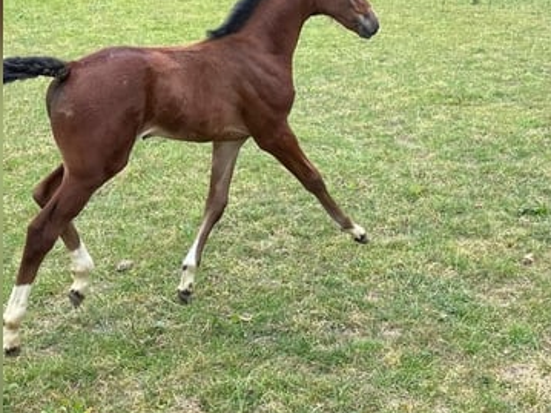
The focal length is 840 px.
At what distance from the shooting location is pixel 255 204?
19.2 feet

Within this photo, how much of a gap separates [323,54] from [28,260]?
7596 mm

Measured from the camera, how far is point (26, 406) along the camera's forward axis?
353cm

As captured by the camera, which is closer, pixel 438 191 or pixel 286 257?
pixel 286 257

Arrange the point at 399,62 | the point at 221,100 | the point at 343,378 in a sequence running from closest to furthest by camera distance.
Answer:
the point at 343,378, the point at 221,100, the point at 399,62

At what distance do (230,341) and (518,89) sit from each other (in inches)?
224

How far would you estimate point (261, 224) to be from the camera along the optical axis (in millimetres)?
5471

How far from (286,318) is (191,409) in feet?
2.95

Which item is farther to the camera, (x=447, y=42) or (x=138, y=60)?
(x=447, y=42)

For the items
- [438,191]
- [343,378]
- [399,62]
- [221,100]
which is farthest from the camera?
[399,62]

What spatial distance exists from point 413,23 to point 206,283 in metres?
9.28

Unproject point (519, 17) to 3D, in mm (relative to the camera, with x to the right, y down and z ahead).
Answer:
(3900, -3007, 13380)

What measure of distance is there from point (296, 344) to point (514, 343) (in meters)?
1.02

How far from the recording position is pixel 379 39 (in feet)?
38.5

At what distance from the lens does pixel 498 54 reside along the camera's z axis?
34.7 ft

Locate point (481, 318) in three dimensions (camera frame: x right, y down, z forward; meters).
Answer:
(1.02, 0.56, 4.09)

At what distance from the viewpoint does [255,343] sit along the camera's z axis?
4000mm

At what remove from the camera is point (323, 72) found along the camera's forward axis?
388 inches

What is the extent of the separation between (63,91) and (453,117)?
4.70 metres

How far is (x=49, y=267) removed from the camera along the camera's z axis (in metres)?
4.85

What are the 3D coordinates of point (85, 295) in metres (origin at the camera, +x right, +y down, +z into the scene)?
(-0.98, 0.46, 4.41)

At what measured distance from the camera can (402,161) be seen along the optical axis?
21.5ft

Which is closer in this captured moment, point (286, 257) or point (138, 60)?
point (138, 60)
